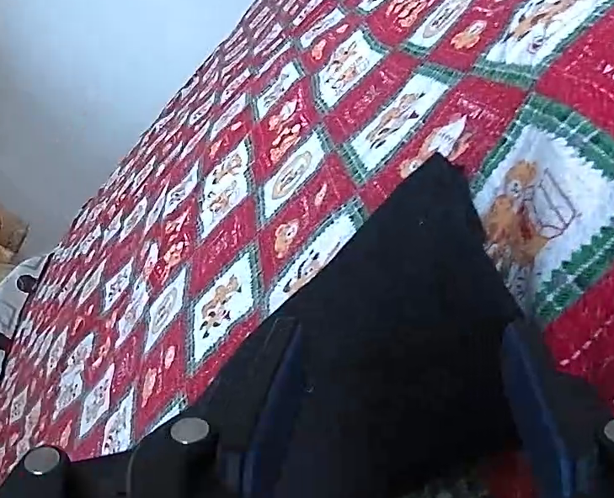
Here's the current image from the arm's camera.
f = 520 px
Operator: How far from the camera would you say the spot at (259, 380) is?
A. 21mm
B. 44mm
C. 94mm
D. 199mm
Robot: C. 94mm
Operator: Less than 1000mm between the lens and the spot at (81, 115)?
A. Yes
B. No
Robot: B. No
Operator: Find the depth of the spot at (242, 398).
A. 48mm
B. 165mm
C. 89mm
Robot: C. 89mm
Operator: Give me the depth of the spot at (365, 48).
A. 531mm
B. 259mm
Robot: A. 531mm
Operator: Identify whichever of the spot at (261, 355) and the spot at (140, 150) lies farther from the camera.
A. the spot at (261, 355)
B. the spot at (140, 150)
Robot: B. the spot at (140, 150)
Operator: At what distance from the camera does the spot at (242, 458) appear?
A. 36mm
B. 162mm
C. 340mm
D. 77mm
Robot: D. 77mm
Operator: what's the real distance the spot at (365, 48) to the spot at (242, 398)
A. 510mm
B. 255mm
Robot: A. 510mm
